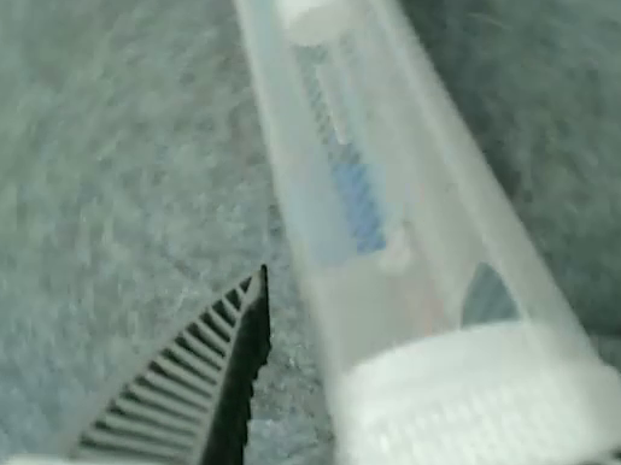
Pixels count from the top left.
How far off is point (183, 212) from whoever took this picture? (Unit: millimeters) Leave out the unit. 259
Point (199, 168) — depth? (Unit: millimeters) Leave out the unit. 258
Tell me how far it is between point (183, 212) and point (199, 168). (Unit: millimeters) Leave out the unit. 22
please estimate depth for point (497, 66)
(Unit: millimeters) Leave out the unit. 241
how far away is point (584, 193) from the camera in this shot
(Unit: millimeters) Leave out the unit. 246
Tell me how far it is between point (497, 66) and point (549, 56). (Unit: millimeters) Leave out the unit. 24
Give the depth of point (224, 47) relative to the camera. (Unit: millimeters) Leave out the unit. 258
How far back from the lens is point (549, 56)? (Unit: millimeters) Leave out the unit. 241
